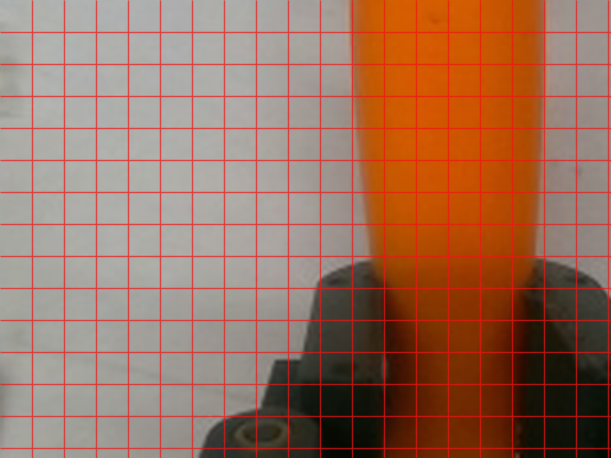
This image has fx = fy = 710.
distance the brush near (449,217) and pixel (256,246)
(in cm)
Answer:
Best guess: 6.7 centimeters.
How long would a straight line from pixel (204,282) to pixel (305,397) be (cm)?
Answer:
Just about 7.9 centimeters.
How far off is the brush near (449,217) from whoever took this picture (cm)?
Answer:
8.6 centimeters, roughly.
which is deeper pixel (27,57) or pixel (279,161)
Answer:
That's pixel (27,57).
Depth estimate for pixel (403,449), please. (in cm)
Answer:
Approximately 9.5 centimeters.
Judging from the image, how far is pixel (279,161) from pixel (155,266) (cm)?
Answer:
Around 3.5 centimeters.
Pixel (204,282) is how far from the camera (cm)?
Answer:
Somewhere near 15.0 centimeters.
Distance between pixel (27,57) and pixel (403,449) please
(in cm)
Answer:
approx 12.6 centimeters
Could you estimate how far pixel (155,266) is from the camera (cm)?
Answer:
15.5 centimeters.
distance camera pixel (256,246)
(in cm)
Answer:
14.7 centimeters or so.
